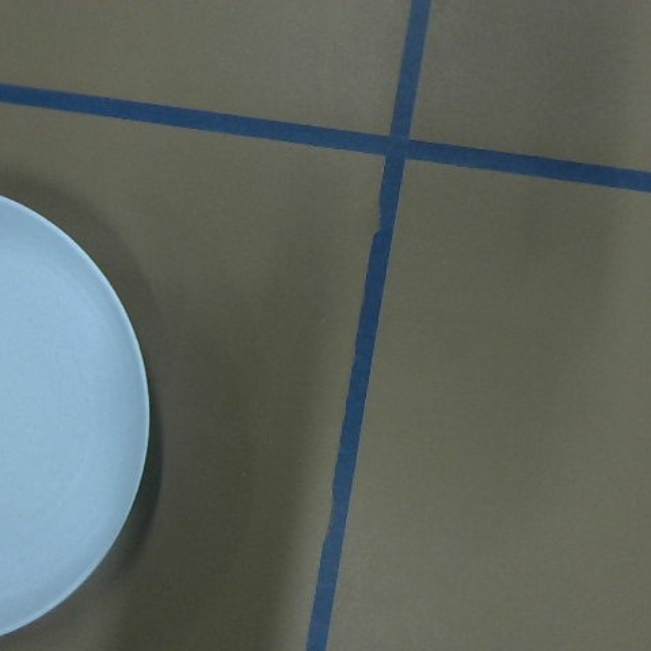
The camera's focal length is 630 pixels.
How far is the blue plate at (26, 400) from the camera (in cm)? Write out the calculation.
Real span ≈ 20.6 cm
Opposite edges: (26, 208), (26, 624)
Apparent span = 624 − 208 = 416 px
Depth = focal length × real span / apparent span = 630 × 20.6 / 416 = 31.2 cm
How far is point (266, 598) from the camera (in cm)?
32.4
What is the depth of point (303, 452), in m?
0.32
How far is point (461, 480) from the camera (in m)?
0.32
